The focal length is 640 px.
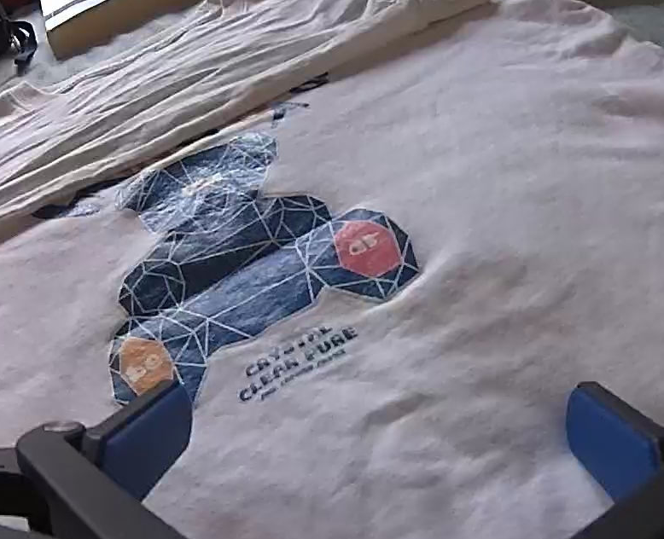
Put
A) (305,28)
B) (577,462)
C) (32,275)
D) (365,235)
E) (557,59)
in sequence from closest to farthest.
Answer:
(577,462)
(365,235)
(32,275)
(557,59)
(305,28)

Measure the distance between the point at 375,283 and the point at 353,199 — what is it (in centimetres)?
4.4

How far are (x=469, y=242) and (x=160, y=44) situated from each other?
291mm

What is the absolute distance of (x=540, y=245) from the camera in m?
0.188

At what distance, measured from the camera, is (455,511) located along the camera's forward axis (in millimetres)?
136

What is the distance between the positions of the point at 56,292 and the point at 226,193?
7.5 centimetres

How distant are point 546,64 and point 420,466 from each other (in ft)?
0.650

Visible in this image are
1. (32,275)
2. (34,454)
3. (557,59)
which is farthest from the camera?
(557,59)

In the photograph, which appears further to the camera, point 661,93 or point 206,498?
point 661,93

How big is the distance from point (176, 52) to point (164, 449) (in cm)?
28.7

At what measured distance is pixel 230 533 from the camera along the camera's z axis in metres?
0.144

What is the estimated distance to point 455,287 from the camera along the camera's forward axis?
18.3 centimetres

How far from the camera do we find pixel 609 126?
224 millimetres

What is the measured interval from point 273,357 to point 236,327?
0.061 ft

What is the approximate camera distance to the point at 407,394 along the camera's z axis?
162mm

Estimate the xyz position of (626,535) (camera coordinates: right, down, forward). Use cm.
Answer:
(3.5, 3.3, 6.7)

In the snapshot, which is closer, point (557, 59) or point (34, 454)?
point (34, 454)

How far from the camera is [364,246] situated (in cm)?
20.4

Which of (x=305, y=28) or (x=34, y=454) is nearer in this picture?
(x=34, y=454)

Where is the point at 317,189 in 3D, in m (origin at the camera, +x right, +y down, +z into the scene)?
(-0.005, -0.029, 0.232)

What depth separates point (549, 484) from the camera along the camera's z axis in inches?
5.31

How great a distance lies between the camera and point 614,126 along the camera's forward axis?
8.79 inches

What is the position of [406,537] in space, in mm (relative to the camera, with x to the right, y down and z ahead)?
(16, 61, 134)
